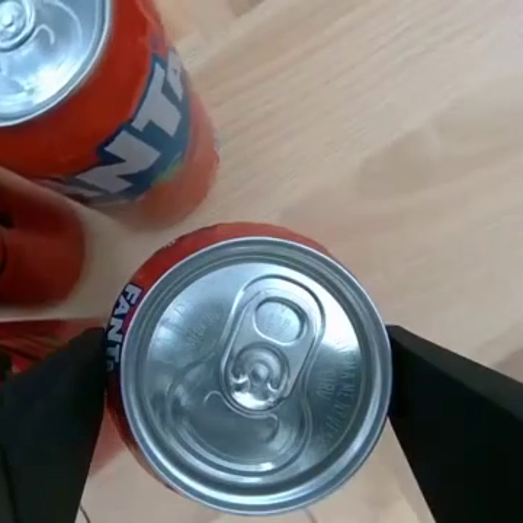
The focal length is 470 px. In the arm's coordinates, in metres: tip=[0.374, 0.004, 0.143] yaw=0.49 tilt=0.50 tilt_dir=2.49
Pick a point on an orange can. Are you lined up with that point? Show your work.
Orange can: at (244, 369)
Spot straight below the gripper: (249, 345)
Gap right in the picture ≈ 0.002 m
Gap up in the picture ≈ -0.003 m
Picture right, in the arm's axes = (cos(yaw), sin(yaw)) = (cos(0.49), sin(0.49)) = (0.882, 0.471)
Picture up, in the arm's axes = (-sin(yaw), cos(yaw)) = (-0.471, 0.882)
Move = gap right × picture right + gap up × picture up = 0.002 × (0.882, 0.471) + (-0.003) × (-0.471, 0.882) = (0.003, -0.002) m
Target = tip + move = (0.374, 0.004) + (0.003, -0.002) = (0.377, 0.002) m
Length of the move = √(0.003² + (-0.002)²) = 0.004 m
Lined up (within 0.02 m)? 0.004 < 0.02, so yes
